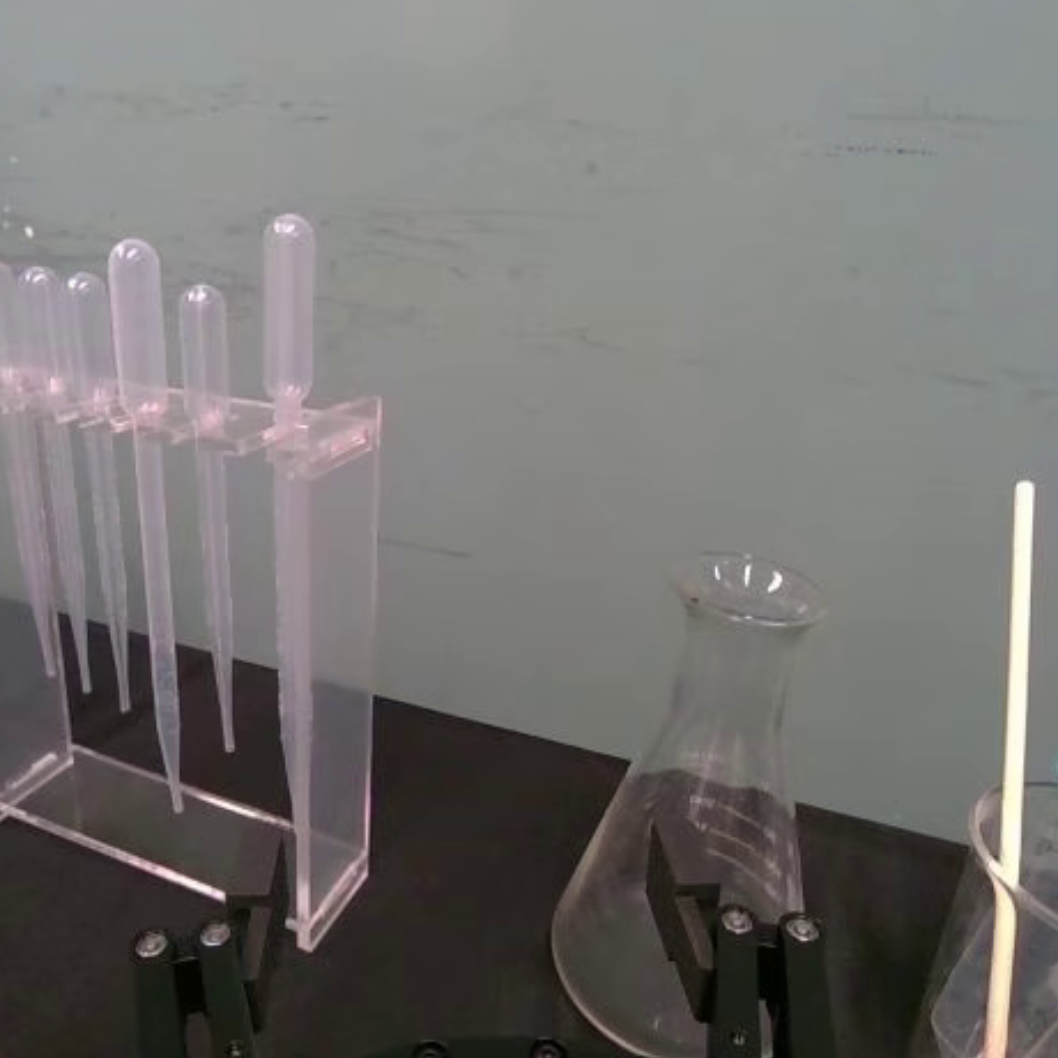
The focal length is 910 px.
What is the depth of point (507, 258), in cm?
63.5
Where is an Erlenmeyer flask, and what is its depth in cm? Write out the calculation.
Pixel: (709, 771)
Edge pixels: (624, 779), (796, 840)
Apparent size = √((796 - 624)² + (840 - 779)²) = 182 px
Real size ≈ 5.2 cm
Depth = focal length · real size / apparent size = 910 · 5.2 / 182 = 26.0 cm
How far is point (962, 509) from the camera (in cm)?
56.4
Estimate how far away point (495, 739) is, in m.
0.440
